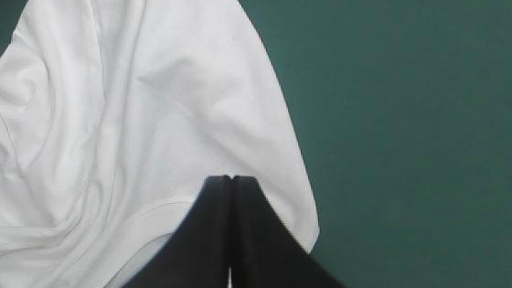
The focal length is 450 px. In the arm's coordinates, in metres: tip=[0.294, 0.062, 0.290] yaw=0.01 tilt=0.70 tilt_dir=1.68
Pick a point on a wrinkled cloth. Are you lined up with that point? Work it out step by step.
Wrinkled cloth: at (132, 88)
Going straight down, the gripper lands at: (247, 231)
Gap right in the image ~ -0.090 m
Gap up in the image ~ 0.105 m
Image right, in the arm's axes = (cos(yaw), sin(yaw)) = (cos(0.01), sin(0.01)) = (1.000, 0.010)
Image up, in the arm's axes = (-sin(yaw), cos(yaw)) = (-0.010, 1.000)
Move = gap right * image right + gap up * image up = -0.090 * (1.000, 0.010) + 0.105 * (-0.010, 1.000) = (-0.091, 0.104) m
Target = tip + move = (0.294, 0.062) + (-0.091, 0.104) = (0.203, 0.166) m
Length of the move = sqrt((-0.091)**2 + 0.104**2) = 0.138 m
Lined up (within 0.02 m)? 0.138 >= 0.02, so no
